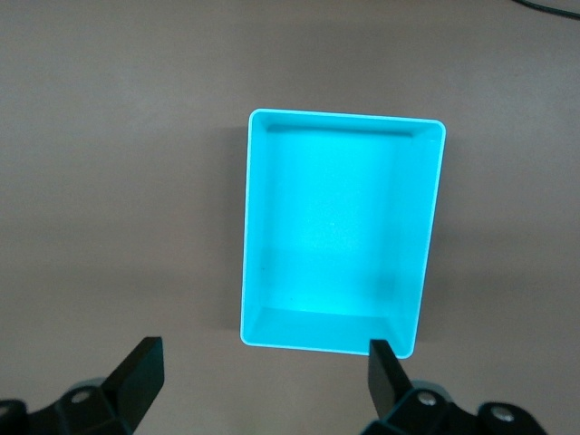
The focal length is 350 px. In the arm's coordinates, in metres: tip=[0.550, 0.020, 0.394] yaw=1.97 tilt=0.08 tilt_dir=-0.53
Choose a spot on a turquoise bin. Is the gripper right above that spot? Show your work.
Turquoise bin: at (341, 185)
Going straight down, the gripper lands at: (299, 215)
Gap right in the picture ≈ 0.064 m
Gap up in the picture ≈ 0.047 m
Picture right, in the arm's axes = (cos(yaw), sin(yaw)) = (cos(1.97), sin(1.97)) = (-0.389, 0.921)
Picture up, in the arm's axes = (-sin(yaw), cos(yaw)) = (-0.921, -0.389)
Move = gap right * picture right + gap up * picture up = 0.064 * (-0.389, 0.921) + 0.047 * (-0.921, -0.389) = (-0.068, 0.041) m
New position = tip + move = (0.550, 0.020) + (-0.068, 0.041) = (0.482, 0.061) m
Distance to move = sqrt((-0.068)^2 + 0.041^2) = 0.079 m
Lined up (within 0.02 m)? 0.079 >= 0.02, so no
